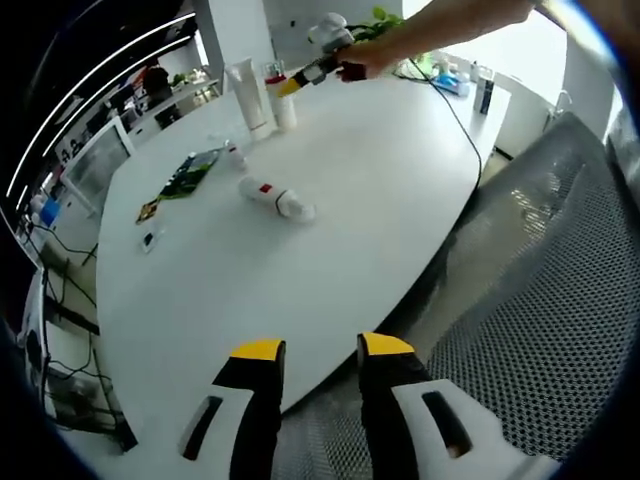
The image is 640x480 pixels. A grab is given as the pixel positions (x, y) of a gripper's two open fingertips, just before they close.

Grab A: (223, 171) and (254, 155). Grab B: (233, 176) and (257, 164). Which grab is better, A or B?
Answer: A

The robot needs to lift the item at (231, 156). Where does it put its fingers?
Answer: [[226, 165], [246, 154]]

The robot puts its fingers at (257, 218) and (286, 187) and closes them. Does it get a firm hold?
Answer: Yes

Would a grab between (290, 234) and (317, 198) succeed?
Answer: No

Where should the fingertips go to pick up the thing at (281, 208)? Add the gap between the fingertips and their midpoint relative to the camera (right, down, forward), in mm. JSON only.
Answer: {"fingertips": [[259, 222], [298, 189]], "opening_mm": 74, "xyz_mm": [-59, -46, 277]}

